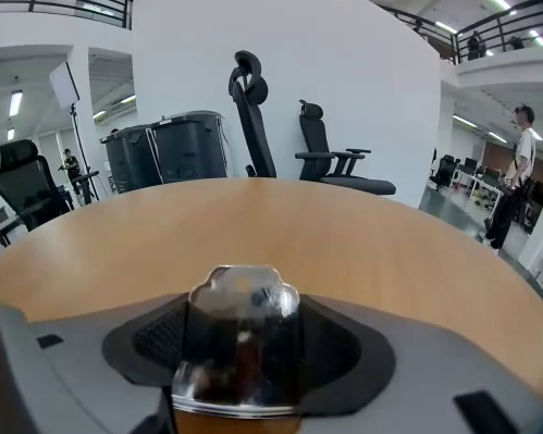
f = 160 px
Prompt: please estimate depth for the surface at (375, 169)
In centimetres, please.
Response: 174.5 centimetres.

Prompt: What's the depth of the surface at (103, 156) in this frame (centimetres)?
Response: 155.2 centimetres.

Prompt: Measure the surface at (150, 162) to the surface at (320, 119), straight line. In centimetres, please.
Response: 196.8 centimetres.

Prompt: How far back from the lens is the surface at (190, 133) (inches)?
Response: 46.6 inches.

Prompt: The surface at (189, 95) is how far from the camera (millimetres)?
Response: 1576 millimetres.

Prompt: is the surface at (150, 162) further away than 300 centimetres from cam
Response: No.

